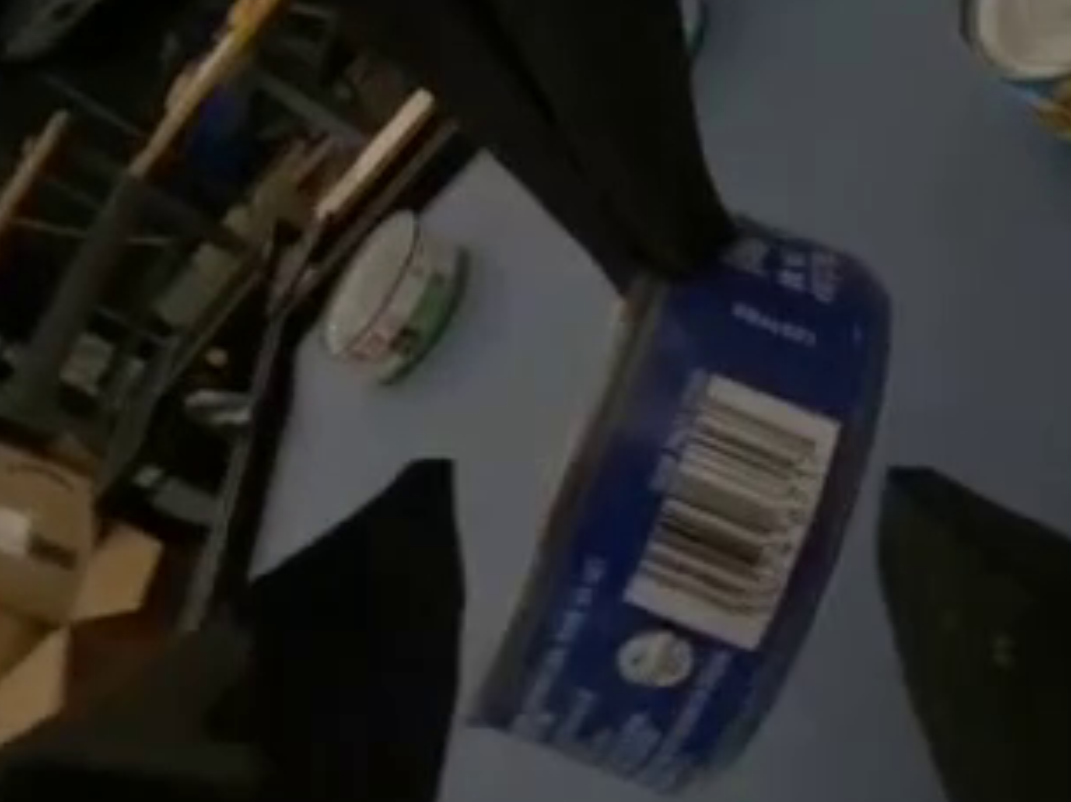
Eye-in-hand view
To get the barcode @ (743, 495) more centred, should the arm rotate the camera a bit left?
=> no
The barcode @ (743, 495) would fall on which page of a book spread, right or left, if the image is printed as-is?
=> right
